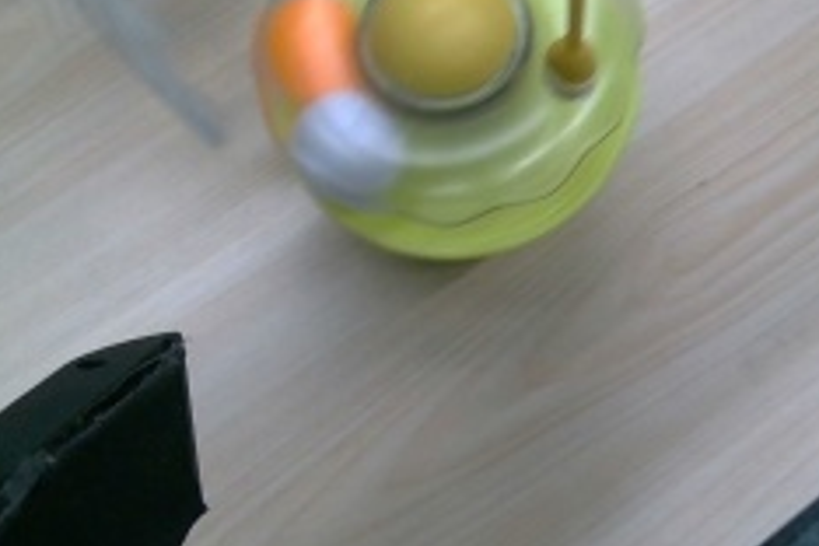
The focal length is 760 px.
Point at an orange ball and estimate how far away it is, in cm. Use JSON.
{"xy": [309, 26], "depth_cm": 16.2}
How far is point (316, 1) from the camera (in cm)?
16.4
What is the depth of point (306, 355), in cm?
20.4
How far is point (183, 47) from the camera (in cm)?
22.2
